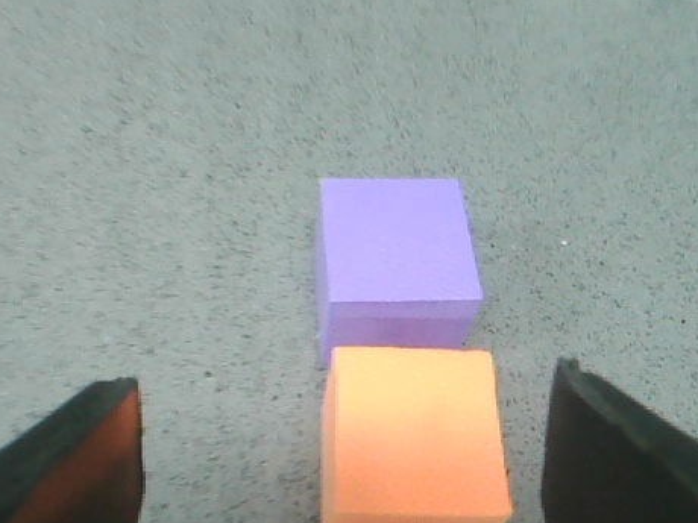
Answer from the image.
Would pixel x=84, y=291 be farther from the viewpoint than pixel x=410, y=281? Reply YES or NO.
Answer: YES
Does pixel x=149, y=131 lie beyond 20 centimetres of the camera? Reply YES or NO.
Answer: YES
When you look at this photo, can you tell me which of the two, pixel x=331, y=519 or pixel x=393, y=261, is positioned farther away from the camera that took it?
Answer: pixel x=393, y=261
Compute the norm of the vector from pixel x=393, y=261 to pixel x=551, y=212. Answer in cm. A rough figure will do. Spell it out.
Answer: fourteen centimetres
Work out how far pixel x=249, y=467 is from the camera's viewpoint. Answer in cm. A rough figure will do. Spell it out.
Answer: thirty-one centimetres
